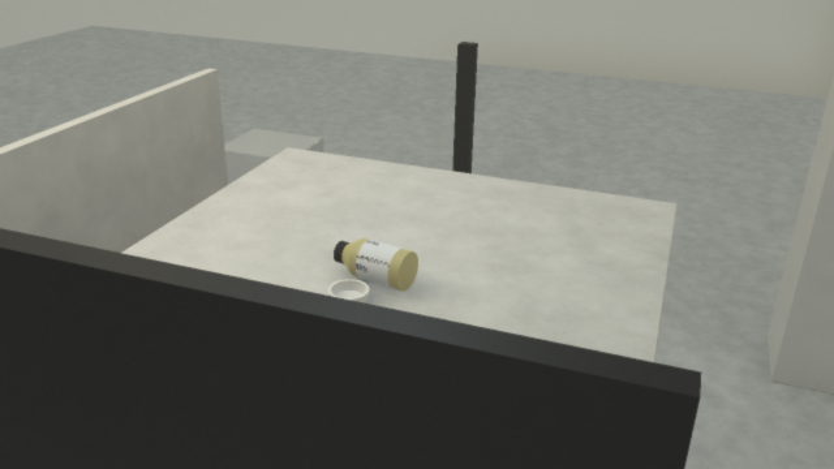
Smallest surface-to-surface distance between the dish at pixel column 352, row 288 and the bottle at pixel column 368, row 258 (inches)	0.5
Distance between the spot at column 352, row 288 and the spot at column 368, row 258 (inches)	1.7
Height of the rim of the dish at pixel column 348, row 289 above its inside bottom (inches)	0.5
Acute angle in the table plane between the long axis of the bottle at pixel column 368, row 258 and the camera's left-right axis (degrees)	30
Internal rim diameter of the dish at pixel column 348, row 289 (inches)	1.8
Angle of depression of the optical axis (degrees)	26
